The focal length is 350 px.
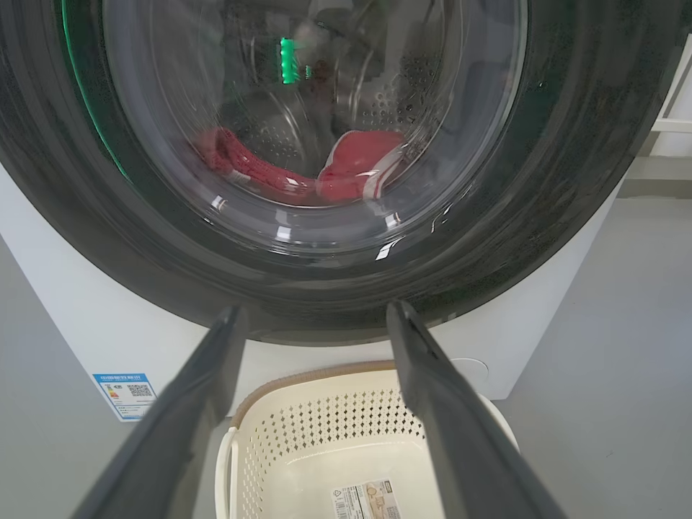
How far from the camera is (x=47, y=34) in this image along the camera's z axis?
19.4 cm

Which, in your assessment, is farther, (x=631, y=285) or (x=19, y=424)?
(x=631, y=285)

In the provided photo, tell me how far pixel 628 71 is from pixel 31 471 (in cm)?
72.4

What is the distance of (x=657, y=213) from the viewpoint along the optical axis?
3.373 feet

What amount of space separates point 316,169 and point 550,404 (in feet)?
1.595

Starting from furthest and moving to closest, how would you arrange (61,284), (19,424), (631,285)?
(631,285) → (19,424) → (61,284)

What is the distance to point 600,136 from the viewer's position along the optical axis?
9.80 inches

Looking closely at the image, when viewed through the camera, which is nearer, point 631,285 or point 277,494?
point 277,494

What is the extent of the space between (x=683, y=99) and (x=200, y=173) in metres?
1.445

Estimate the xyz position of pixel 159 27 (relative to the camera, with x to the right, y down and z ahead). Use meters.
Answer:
(-0.138, -0.173, 0.245)

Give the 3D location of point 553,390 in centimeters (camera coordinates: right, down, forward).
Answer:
(31.9, 20.2, 55.5)

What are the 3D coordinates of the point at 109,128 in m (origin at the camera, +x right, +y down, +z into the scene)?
(-0.169, -0.094, 0.238)

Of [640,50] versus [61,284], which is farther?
[61,284]

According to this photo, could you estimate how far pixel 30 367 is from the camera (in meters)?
0.529

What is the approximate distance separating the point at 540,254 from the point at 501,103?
12.8 cm

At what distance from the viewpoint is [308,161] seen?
36.0cm

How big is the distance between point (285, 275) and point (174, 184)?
0.119 m

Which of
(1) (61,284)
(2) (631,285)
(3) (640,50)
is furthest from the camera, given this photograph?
(2) (631,285)

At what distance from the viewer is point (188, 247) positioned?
0.923 ft

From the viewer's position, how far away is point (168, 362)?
39.2 centimetres

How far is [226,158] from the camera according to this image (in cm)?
34.4

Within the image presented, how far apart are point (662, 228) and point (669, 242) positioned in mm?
76

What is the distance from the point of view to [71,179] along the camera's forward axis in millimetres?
235
